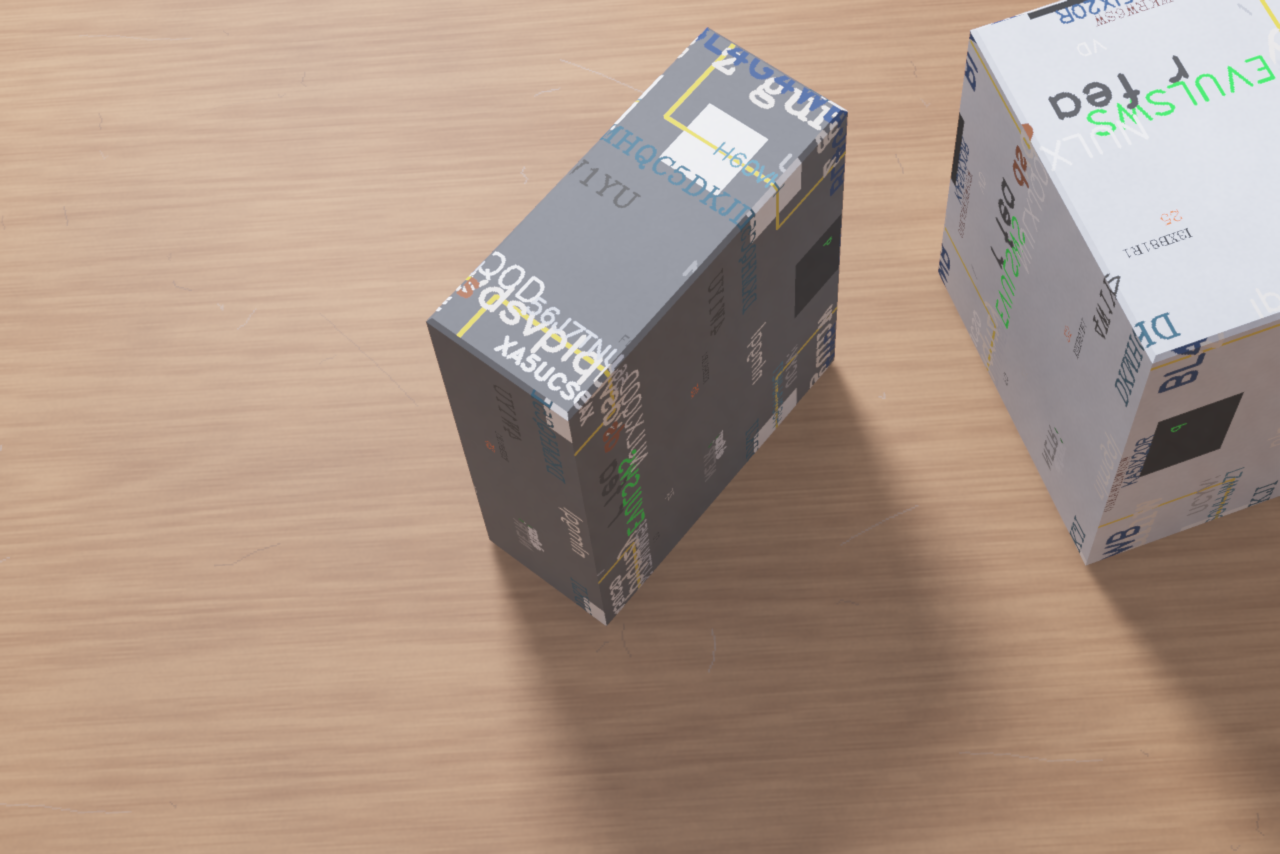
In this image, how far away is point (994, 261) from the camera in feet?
1.24

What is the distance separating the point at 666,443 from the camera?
35.4 cm

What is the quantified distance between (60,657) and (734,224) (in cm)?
15.7

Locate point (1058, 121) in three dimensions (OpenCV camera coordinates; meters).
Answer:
(0.068, -0.049, 0.337)

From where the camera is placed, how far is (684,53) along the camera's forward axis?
0.34m

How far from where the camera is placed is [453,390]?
0.34 m

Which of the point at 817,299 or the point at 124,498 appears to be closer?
the point at 817,299

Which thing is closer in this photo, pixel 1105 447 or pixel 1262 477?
pixel 1105 447

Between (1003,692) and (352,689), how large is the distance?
0.388ft

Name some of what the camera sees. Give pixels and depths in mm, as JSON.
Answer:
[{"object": "box", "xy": [649, 321], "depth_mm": 318}]

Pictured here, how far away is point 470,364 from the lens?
1.059 ft

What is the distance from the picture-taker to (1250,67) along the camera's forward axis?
340mm

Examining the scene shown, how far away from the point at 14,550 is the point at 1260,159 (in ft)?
0.78

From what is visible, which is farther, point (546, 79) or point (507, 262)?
point (546, 79)

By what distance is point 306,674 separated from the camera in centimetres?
38.4

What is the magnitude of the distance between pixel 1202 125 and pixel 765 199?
72 mm

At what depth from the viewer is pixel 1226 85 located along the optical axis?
339 millimetres

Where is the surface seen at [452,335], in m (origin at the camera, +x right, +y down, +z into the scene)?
(-0.029, -0.014, 0.320)
